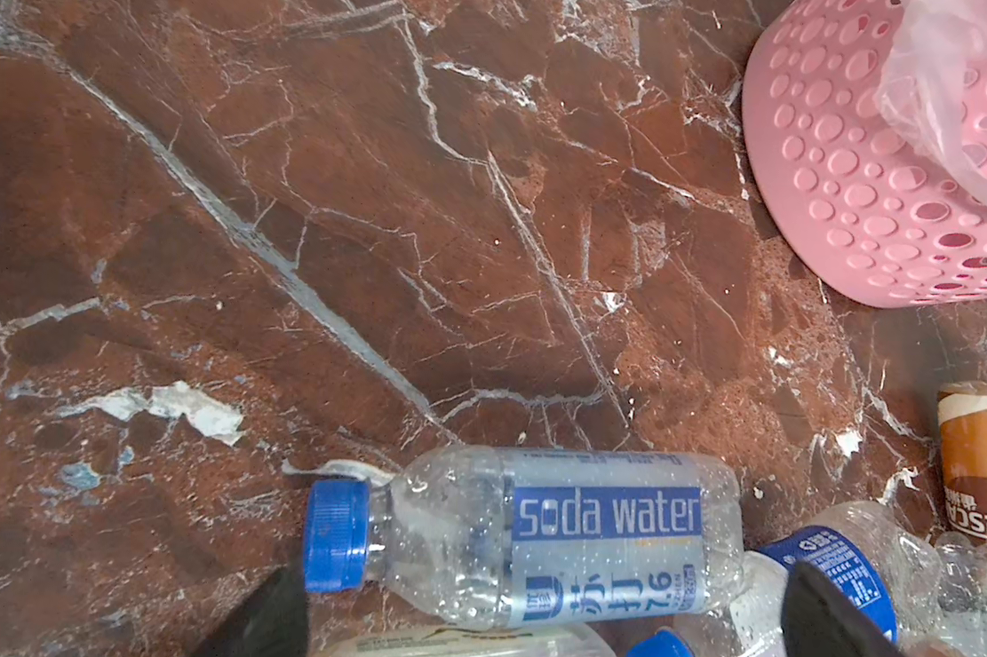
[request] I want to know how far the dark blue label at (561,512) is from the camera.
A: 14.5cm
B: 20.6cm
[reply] B
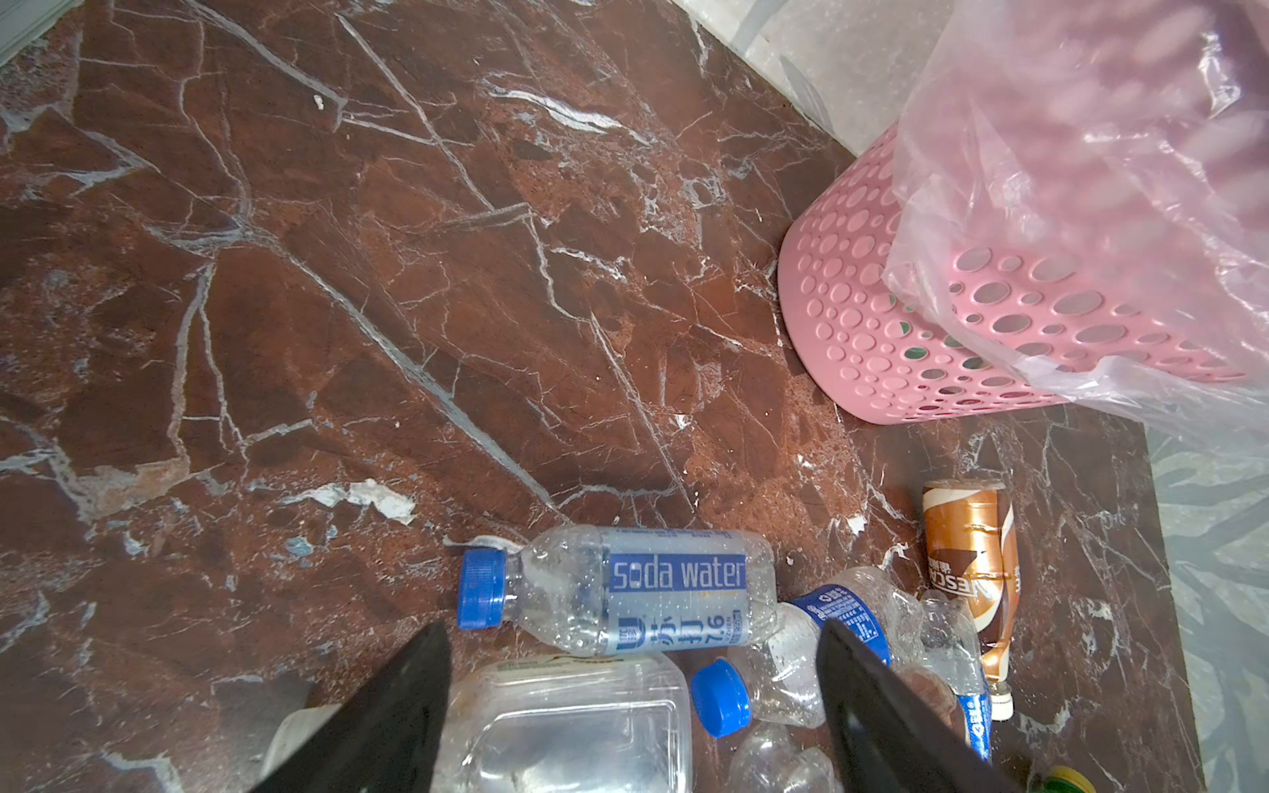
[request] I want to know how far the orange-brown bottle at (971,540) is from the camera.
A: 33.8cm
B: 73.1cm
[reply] A
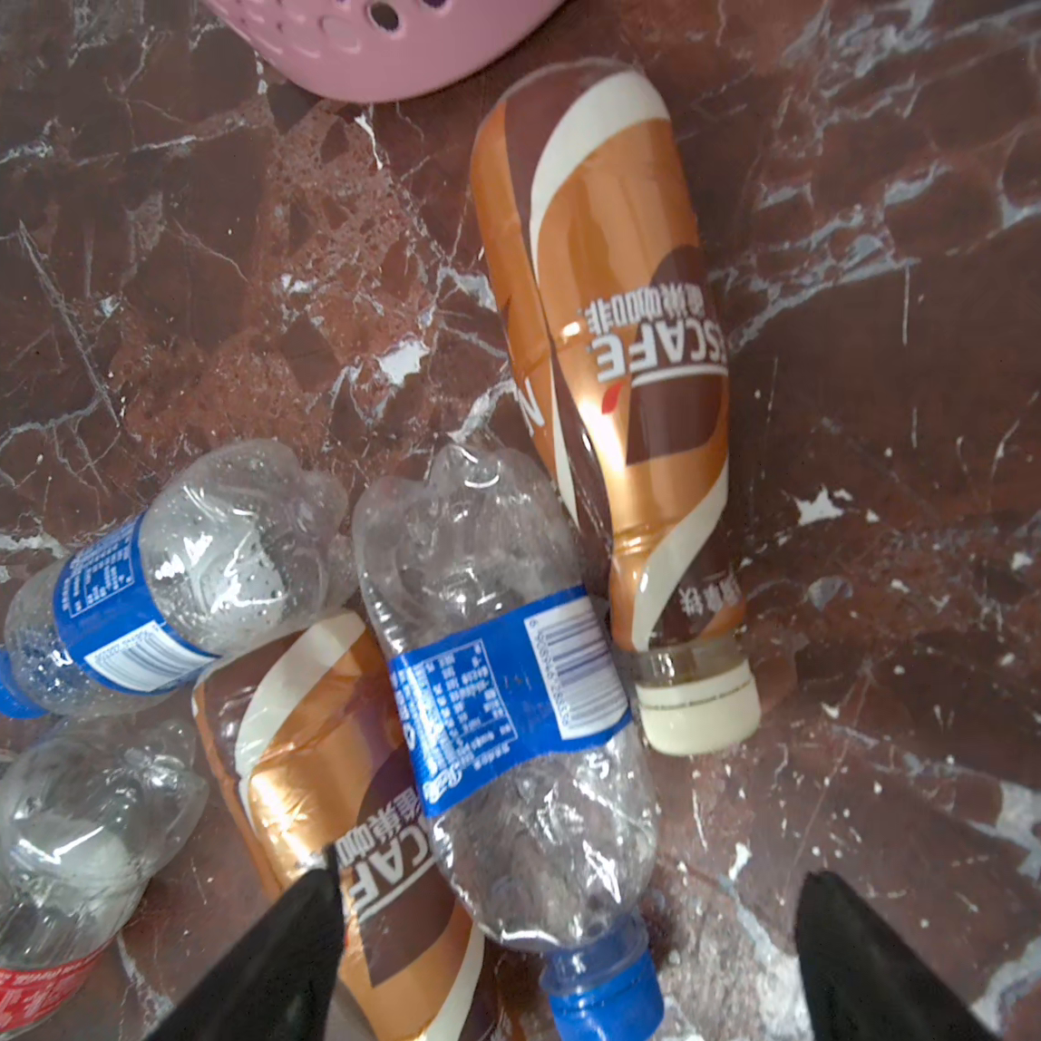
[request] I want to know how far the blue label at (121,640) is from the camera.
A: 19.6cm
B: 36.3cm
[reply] A
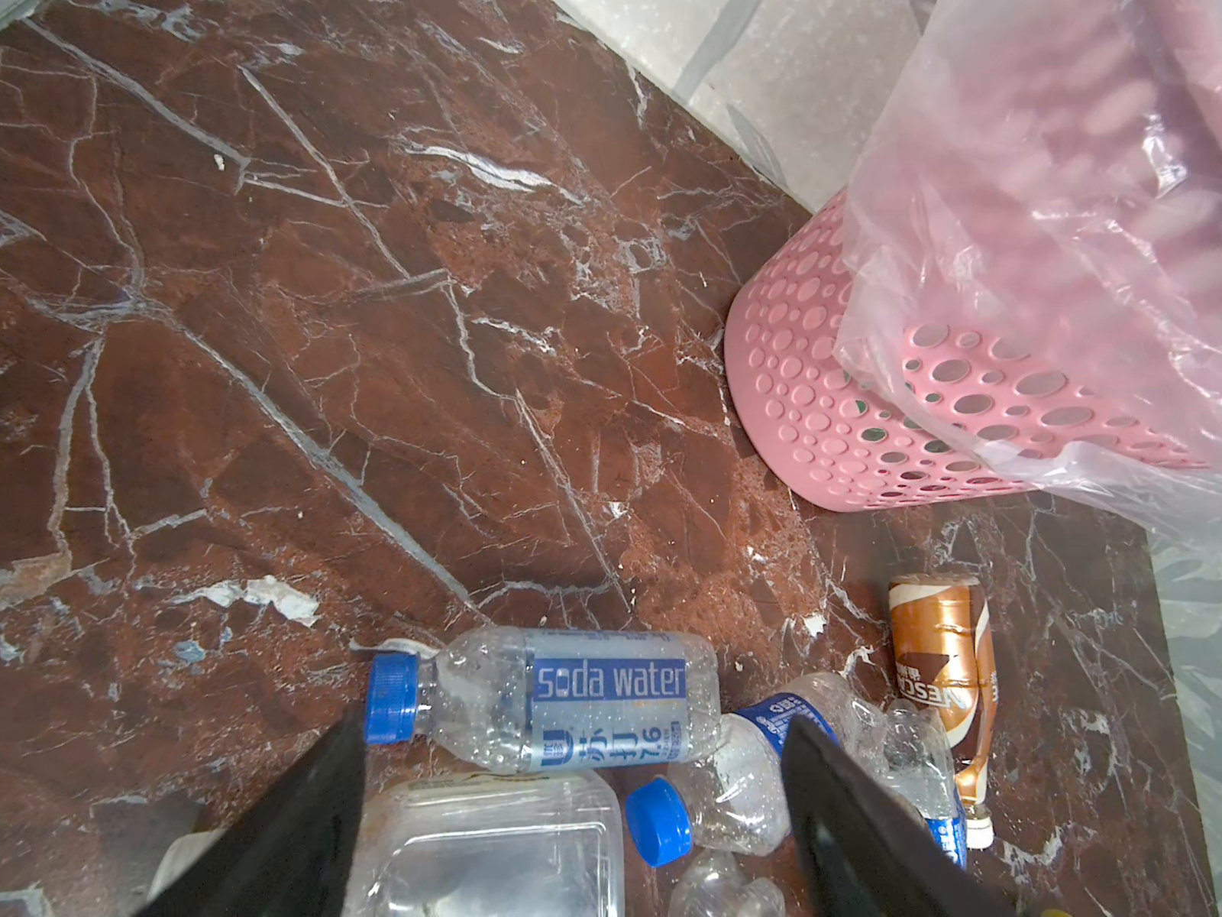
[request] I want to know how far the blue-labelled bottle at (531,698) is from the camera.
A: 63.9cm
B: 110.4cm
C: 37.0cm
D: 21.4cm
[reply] D
